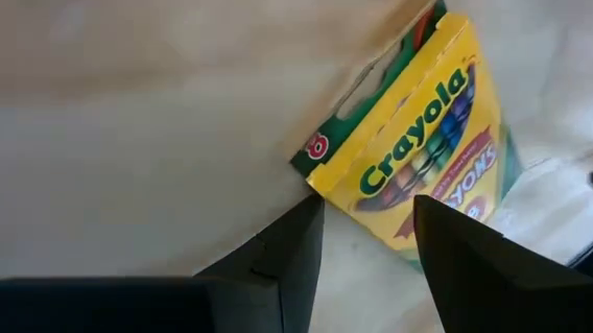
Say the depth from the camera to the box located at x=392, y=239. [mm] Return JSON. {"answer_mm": 121}
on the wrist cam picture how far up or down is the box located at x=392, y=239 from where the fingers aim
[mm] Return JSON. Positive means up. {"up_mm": -17}
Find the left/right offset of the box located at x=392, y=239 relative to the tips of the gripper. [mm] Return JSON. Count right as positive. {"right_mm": 10}
